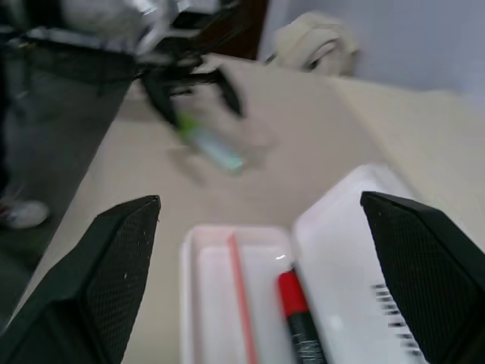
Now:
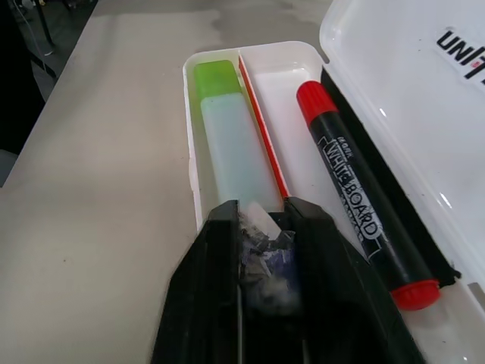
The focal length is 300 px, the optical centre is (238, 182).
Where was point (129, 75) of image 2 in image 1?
hidden
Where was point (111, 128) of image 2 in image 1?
hidden
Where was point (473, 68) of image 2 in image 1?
[400, 326]
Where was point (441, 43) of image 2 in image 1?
[381, 294]
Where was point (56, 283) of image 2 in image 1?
out of view
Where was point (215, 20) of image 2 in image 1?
[210, 173]
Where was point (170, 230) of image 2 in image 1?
out of view
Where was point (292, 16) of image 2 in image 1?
[272, 182]
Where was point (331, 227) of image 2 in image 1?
on the gripper
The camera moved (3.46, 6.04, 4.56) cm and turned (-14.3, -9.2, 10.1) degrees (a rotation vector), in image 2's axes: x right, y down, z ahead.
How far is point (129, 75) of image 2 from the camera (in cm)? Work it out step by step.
Same point in image 1: hidden, so can't triangulate
Depth by eye ≈ 23.0 cm
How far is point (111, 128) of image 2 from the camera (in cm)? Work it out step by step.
Same point in image 1: hidden, so can't triangulate
Depth by eye ≈ 19.5 cm
